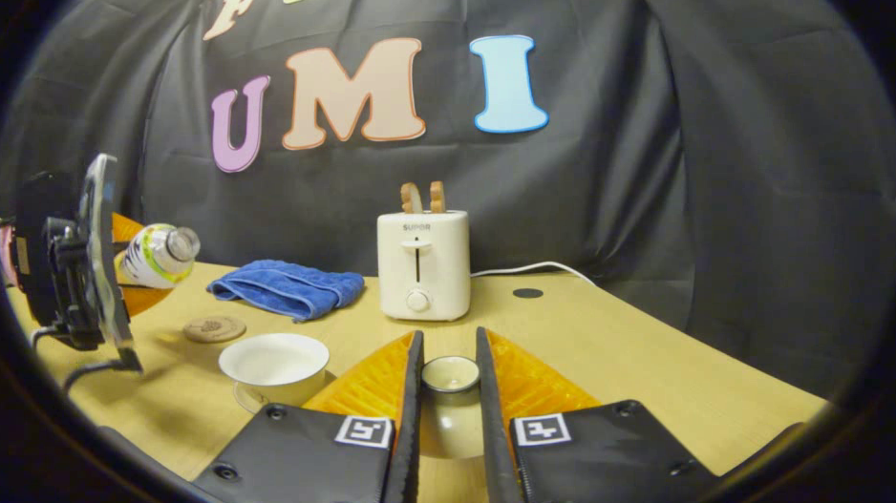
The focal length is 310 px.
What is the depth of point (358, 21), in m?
0.722
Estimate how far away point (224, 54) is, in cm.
75.6
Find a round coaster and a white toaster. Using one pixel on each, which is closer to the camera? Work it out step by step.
Round coaster: at (216, 328), depth ≈ 31.0 cm
White toaster: at (419, 238), depth ≈ 42.8 cm
Compare the depths: 31.0 < 42.8
Answer: round coaster
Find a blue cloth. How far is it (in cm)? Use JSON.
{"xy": [284, 287], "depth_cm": 45.4}
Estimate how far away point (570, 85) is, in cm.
69.2
